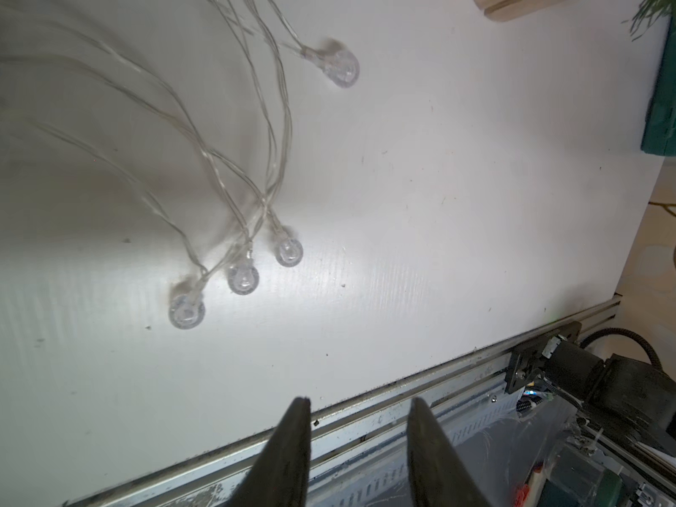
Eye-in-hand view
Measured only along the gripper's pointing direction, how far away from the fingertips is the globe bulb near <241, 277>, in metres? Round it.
About 0.08 m along the axis.
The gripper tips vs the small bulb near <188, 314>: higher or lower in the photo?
The gripper tips are lower in the photo.
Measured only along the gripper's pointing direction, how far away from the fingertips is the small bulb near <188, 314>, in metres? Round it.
About 0.06 m along the axis.
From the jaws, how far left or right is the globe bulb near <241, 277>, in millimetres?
About 69 mm to the left.
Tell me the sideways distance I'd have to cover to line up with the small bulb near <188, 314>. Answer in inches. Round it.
Something like 4 in to the left.
